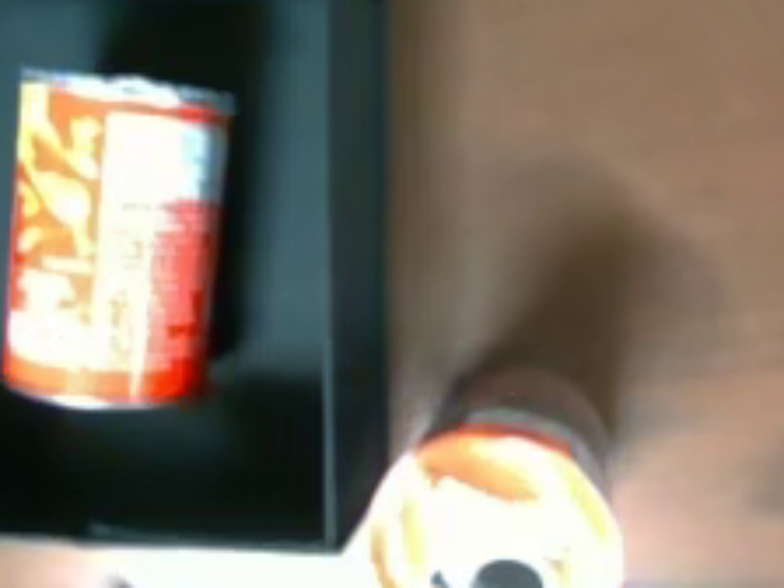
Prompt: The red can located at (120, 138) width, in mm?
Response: Close to 62 millimetres.

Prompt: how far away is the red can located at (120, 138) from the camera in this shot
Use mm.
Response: That's 344 millimetres.

